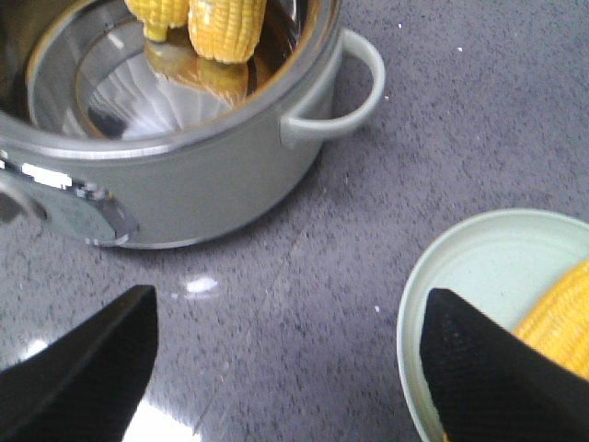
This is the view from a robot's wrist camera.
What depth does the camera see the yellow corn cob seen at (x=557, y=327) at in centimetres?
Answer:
27.9
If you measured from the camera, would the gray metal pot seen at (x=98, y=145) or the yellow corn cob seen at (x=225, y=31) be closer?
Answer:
gray metal pot
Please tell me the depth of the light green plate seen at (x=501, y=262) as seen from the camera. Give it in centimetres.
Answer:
32.7
